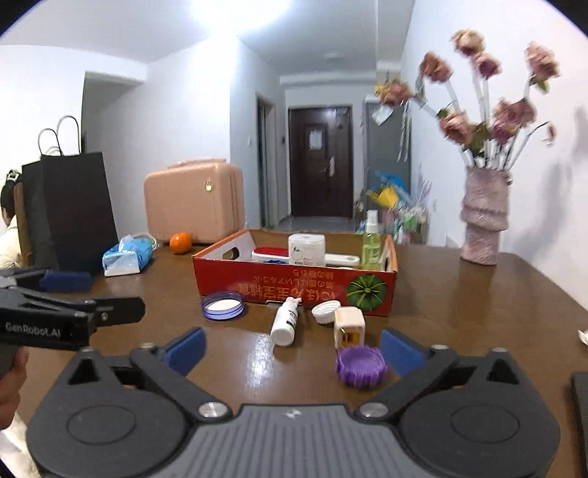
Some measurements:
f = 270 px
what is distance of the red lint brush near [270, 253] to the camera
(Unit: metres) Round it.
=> 0.58
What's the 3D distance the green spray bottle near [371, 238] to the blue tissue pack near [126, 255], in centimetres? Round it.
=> 53
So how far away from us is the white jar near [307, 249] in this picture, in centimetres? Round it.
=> 47
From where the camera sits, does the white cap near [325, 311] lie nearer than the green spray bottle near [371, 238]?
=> Yes
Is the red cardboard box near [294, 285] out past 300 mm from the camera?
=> Yes
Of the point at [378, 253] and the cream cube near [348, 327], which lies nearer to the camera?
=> cream cube near [348, 327]
